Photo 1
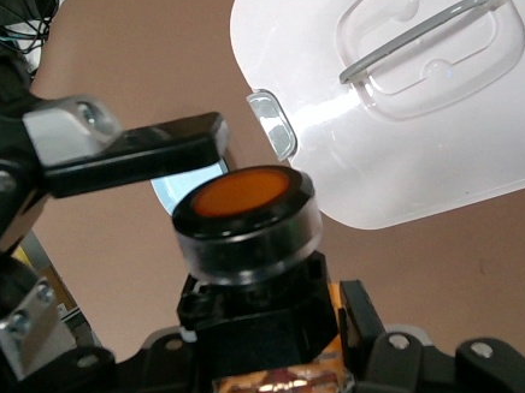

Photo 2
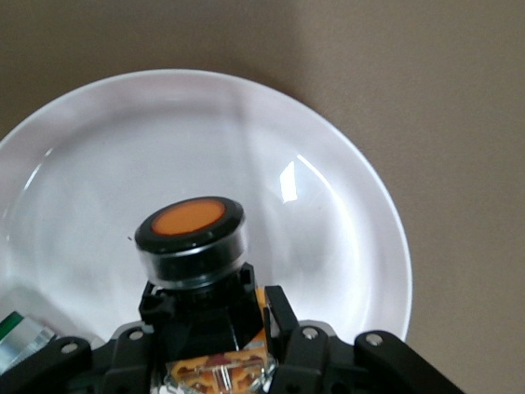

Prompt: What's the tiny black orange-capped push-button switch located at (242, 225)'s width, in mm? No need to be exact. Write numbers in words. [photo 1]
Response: Thirty-six millimetres.

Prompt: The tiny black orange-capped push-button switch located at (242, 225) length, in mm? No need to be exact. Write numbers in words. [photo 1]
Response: Fifty-two millimetres.

